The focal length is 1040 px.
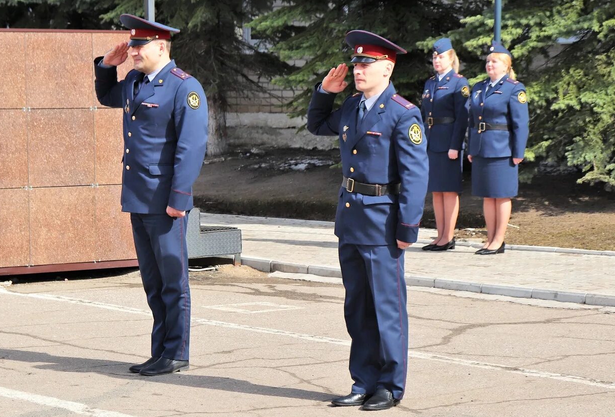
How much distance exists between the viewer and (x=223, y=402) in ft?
18.6

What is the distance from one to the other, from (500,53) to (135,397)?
666cm

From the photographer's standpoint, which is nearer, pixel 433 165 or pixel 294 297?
pixel 294 297

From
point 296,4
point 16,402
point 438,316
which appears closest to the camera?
point 16,402

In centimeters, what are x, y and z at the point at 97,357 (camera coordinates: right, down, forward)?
(-137, 97, 676)

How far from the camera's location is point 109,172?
10.2m

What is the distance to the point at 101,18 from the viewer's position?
69.9 feet

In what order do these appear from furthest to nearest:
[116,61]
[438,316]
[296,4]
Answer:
[296,4] > [438,316] > [116,61]

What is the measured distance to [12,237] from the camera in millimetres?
9868

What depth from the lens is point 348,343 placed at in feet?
23.7

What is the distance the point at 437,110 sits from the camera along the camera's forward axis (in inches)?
458

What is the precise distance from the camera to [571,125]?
13.4 metres

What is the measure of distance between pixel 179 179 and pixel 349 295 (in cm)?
125

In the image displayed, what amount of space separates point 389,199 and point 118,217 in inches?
204

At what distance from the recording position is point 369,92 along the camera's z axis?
18.5 feet

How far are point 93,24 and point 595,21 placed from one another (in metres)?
13.0

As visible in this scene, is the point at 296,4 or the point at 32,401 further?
the point at 296,4

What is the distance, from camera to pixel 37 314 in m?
8.29

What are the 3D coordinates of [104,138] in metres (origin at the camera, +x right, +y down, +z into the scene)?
(-1.98, -0.68, 10.10)

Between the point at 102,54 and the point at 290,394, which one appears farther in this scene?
the point at 102,54

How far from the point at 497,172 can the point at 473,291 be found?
6.74ft

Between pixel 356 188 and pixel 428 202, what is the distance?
967 cm

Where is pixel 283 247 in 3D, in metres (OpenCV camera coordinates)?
(-0.28, 0.46, 12.21)
